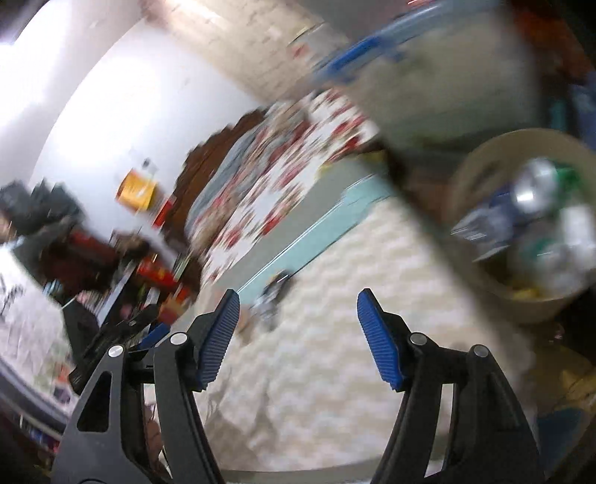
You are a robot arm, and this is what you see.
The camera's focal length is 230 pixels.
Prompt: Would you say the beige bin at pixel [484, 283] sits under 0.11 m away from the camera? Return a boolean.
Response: false

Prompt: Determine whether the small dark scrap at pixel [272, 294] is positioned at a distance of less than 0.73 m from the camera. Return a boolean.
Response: true

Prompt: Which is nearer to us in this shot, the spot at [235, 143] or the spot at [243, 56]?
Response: the spot at [243, 56]

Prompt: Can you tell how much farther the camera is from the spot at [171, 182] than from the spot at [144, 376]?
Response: 2.10 m

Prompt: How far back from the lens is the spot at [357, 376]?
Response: 0.17 m

